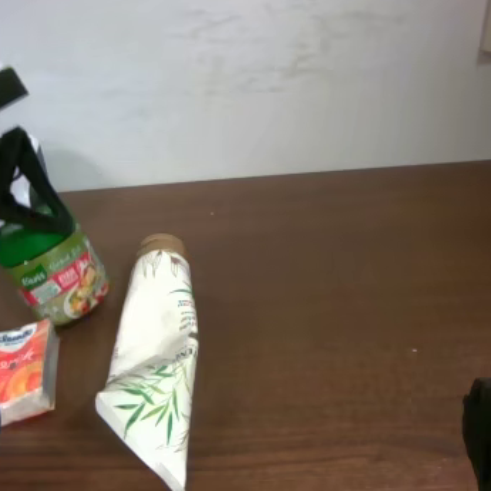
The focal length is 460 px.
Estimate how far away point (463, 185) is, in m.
0.566
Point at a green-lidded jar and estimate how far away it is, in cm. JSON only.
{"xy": [50, 261], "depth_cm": 34.2}
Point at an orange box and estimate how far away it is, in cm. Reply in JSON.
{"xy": [16, 353], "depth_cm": 32.1}
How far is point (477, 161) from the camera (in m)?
0.630
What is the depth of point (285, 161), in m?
0.627
